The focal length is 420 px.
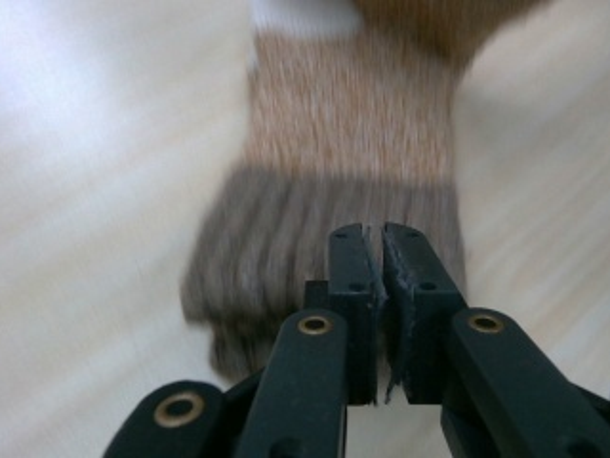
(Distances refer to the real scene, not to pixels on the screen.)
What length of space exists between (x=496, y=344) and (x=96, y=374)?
0.131 metres

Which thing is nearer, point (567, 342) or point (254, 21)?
point (567, 342)

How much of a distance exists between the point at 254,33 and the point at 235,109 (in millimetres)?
49

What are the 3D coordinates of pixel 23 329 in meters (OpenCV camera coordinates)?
(-0.097, 0.035, 0.152)

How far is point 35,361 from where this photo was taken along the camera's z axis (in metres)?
0.146

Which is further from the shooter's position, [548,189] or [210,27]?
[210,27]

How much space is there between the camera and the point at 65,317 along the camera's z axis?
0.153 m

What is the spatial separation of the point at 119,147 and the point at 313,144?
8.8 cm

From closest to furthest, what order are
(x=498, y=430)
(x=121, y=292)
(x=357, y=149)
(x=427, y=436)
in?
(x=498, y=430)
(x=427, y=436)
(x=121, y=292)
(x=357, y=149)

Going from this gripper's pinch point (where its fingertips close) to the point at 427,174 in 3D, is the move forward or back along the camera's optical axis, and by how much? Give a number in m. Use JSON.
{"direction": "forward", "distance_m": 0.062}

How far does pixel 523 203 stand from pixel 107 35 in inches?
9.11

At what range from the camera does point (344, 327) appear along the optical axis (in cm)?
6.9

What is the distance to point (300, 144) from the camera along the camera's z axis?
18.4cm

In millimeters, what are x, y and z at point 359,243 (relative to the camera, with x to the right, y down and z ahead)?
(13, 3, 97)

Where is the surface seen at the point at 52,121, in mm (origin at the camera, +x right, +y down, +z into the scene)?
(-117, -50, 202)

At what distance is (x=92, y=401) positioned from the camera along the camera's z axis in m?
0.139

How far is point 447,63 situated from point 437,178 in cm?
7.0

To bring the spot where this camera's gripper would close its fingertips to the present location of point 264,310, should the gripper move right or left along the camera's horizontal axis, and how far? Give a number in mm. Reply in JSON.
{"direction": "left", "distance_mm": 31}

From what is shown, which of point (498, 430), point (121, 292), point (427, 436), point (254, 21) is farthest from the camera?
point (254, 21)

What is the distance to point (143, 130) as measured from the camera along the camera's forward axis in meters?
0.198

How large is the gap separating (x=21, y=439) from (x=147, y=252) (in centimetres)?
6.9

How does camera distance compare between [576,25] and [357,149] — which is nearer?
[357,149]

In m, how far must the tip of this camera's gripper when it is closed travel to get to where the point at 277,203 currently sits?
0.063

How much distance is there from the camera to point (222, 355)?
0.128m

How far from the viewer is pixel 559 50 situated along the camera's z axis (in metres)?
0.223

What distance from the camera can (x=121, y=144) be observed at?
0.194 meters

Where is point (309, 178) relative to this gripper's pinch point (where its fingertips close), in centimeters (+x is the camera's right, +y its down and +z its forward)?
(-1.7, -2.9, 6.2)
